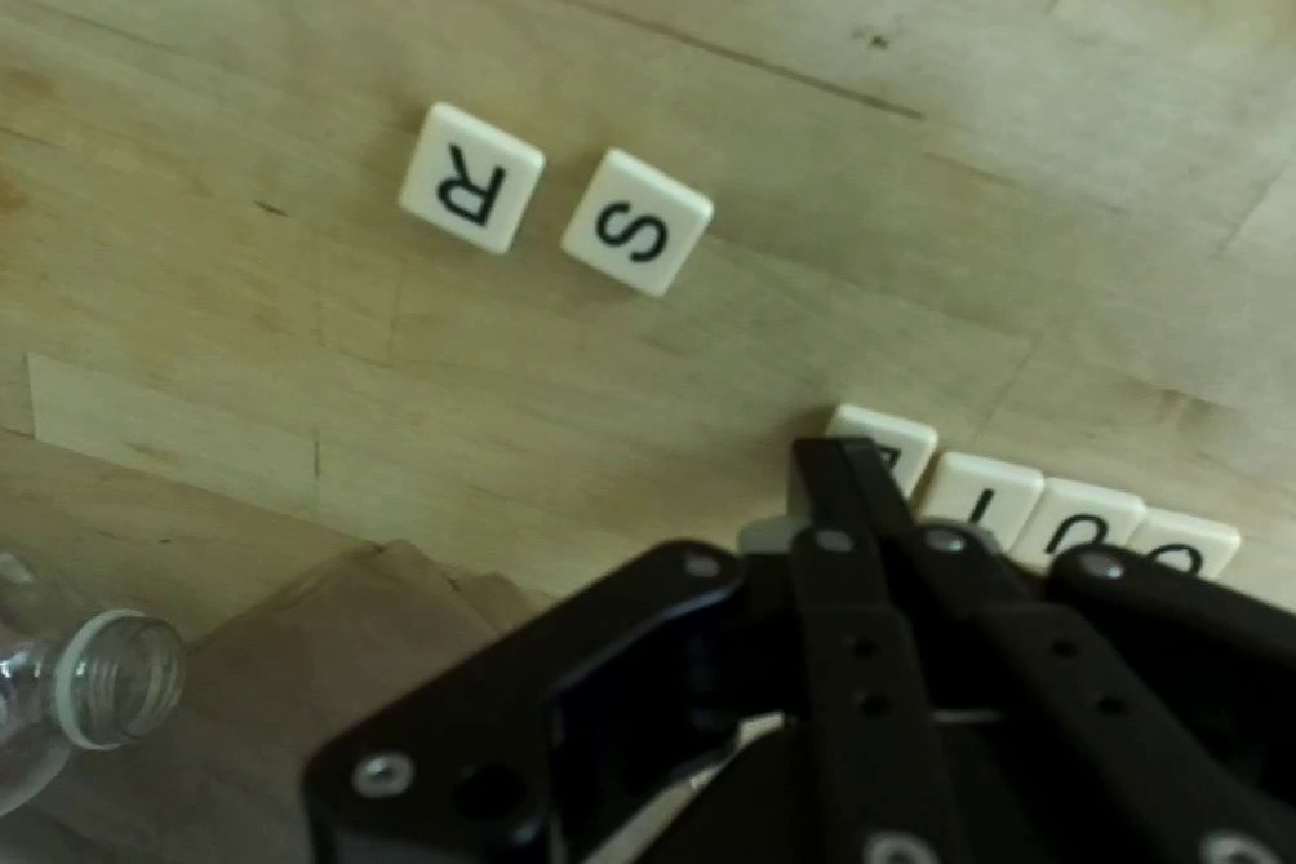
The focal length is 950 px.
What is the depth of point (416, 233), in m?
0.160
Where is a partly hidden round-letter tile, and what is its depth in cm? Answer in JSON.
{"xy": [1193, 540], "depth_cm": 17.4}
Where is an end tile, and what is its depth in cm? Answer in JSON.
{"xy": [890, 433], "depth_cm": 17.0}
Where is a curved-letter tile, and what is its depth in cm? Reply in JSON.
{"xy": [1075, 519], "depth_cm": 17.4}
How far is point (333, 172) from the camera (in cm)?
15.5
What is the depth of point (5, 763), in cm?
20.0
